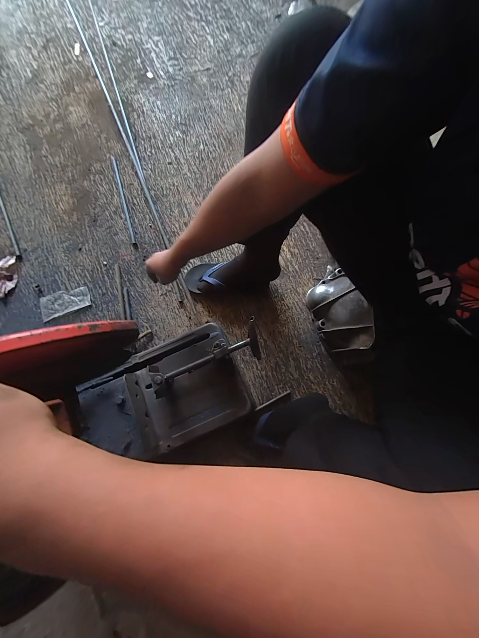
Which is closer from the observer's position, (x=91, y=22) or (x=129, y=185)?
(x=129, y=185)

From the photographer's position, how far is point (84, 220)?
0.730m

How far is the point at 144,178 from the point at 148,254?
0.280 meters

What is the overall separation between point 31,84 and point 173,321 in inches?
41.12

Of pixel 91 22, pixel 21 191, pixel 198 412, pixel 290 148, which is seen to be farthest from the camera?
pixel 91 22

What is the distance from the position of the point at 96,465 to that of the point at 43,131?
1.180m

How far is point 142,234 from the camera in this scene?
723mm

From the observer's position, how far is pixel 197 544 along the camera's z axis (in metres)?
0.097

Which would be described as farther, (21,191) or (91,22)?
(91,22)

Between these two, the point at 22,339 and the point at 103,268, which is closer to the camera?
the point at 22,339

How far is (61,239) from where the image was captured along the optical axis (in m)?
0.717

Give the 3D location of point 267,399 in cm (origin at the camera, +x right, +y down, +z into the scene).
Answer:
(7.9, 22.5, 62.3)

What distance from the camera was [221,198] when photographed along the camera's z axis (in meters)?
0.305

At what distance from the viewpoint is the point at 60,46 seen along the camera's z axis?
2.857 ft

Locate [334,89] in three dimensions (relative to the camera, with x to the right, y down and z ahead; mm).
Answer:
(75, -181, 177)

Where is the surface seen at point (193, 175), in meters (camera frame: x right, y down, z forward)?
(-0.158, -0.493, 0.772)

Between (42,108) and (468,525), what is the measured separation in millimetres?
1372

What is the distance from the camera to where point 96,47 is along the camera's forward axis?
0.875 metres

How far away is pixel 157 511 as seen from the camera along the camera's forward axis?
0.326 feet

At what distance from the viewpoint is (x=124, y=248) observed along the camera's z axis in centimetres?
71.0

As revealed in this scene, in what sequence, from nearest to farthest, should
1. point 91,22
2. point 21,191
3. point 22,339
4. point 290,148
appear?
point 22,339 → point 290,148 → point 21,191 → point 91,22

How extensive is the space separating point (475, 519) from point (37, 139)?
4.227 ft

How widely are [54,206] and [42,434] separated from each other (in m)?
0.914
